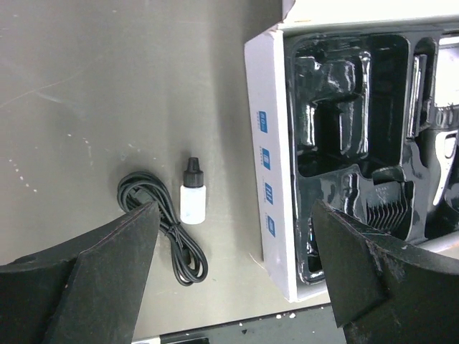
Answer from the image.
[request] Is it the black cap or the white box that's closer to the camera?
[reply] It's the white box.
